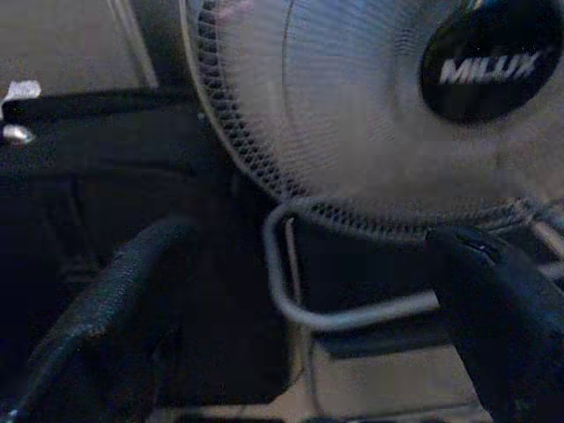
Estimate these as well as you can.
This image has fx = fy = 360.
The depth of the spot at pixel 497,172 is 320 millimeters.
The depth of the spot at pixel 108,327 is 60 millimeters.
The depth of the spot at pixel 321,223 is 390 millimeters.
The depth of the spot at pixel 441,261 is 92 millimeters.
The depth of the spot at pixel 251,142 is 332 millimeters.
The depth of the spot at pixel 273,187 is 362 millimeters.
